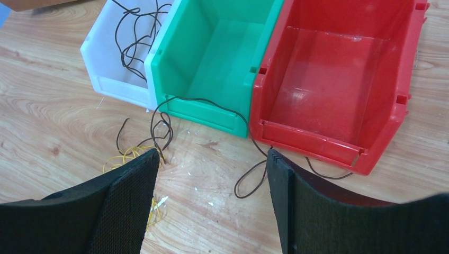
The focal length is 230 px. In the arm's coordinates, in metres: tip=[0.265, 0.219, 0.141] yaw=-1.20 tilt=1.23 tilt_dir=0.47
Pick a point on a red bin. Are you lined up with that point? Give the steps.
Red bin: pixel (331, 95)
Spot straight below the gripper: (248, 179)
Error right in the image: about 0.104 m
Error up in the image: about 0.093 m
Image right, in the arm's axes = (cos(yaw), sin(yaw)) = (cos(-1.20), sin(-1.20)) = (0.362, -0.932)
Image up, in the arm's axes = (-sin(yaw), cos(yaw)) = (0.932, 0.362)
Move = error right * image right + error up * image up = 0.104 * (0.362, -0.932) + 0.093 * (0.932, 0.362) = (0.124, -0.063) m
New position = tip + move = (0.265, 0.219) + (0.124, -0.063) = (0.389, 0.156) m
Length of the move = sqrt(0.124^2 + (-0.063)^2) = 0.139 m
Lined up (within 0.02 m)? 0.139 >= 0.02, so no
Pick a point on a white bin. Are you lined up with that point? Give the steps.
White bin: pixel (116, 82)
Spot straight below the gripper: (248, 179)
Error right in the image: about -0.168 m
Error up in the image: about 0.129 m
Image right, in the arm's axes = (cos(yaw), sin(yaw)) = (cos(-1.20), sin(-1.20)) = (0.362, -0.932)
Image up, in the arm's axes = (-sin(yaw), cos(yaw)) = (0.932, 0.362)
Move = error right * image right + error up * image up = -0.168 * (0.362, -0.932) + 0.129 * (0.932, 0.362) = (0.059, 0.203) m
New position = tip + move = (0.265, 0.219) + (0.059, 0.203) = (0.324, 0.422) m
Length of the move = sqrt(0.059^2 + 0.203^2) = 0.211 m
Lined up (within 0.02 m)? 0.211 >= 0.02, so no
